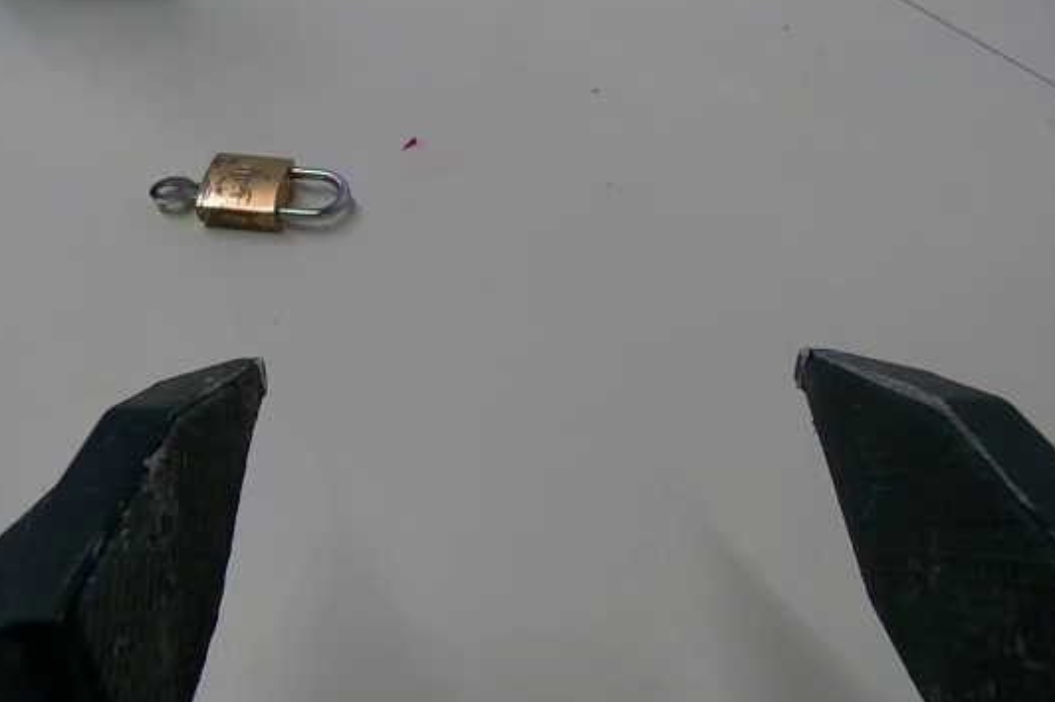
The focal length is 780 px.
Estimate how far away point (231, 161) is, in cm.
22.6
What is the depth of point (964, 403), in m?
0.073
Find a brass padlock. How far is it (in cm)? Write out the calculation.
Position in the image: (246, 191)
Edges: (154, 185), (351, 200)
Apparent span = sqrt((351 - 154)^2 + (200 - 185)^2) = 198 px
Real span: about 5.8 cm
Distance from the camera = focal length * real span / apparent span = 780 * 5.8 / 198 = 22.8 cm
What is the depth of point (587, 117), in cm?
25.9
